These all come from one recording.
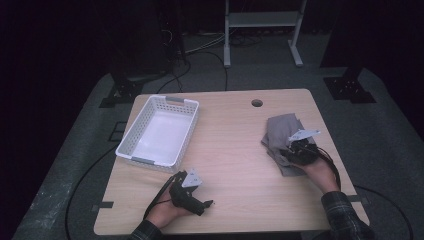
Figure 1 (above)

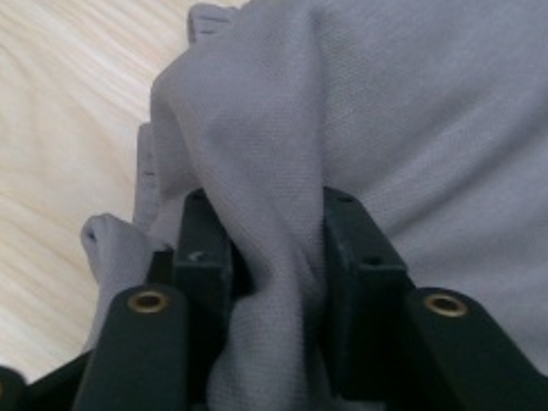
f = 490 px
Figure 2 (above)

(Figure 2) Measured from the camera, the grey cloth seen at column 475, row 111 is thirteen centimetres away.
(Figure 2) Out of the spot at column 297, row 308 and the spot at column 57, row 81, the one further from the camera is the spot at column 57, row 81.
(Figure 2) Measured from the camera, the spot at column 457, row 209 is fourteen centimetres away.
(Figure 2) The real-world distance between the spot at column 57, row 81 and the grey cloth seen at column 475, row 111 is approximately thirteen centimetres.
